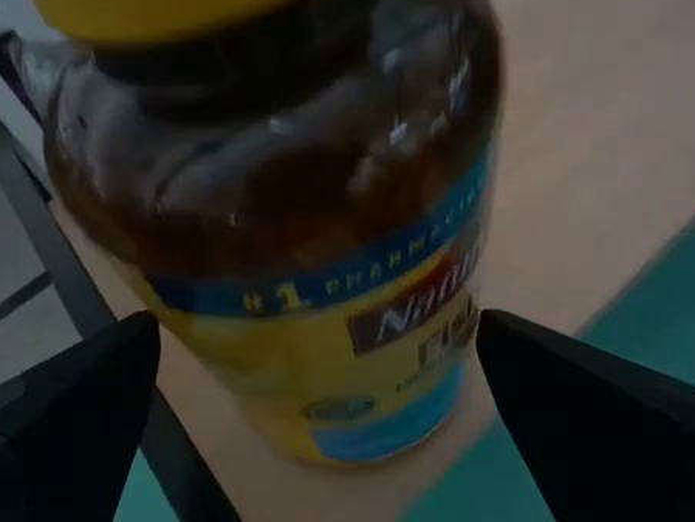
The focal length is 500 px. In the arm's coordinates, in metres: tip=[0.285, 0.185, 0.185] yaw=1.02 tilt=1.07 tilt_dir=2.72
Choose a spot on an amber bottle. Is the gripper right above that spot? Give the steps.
Amber bottle: pixel (287, 230)
Spot straight below the gripper: (321, 334)
Offset right in the picture ≈ 0.004 m
Offset up in the picture ≈ -0.014 m (as if seen from straight overhead; perspective puts the point's pixel above the landing spot)
Picture right, in the arm's axes = (cos(yaw), sin(yaw)) = (cos(1.02), sin(1.02)) = (0.523, 0.852)
Picture up, in the arm's axes = (-sin(yaw), cos(yaw)) = (-0.852, 0.523)
Move = offset right × picture right + offset up × picture up = 0.004 × (0.523, 0.852) + (-0.014) × (-0.852, 0.523) = (0.014, -0.004) m
Goal = tip + move = (0.285, 0.185) + (0.014, -0.004) = (0.299, 0.181) m
Distance to move = √(0.014² + (-0.004)²) = 0.015 m
Lined up (within 0.02 m)? 0.015 < 0.02, so yes
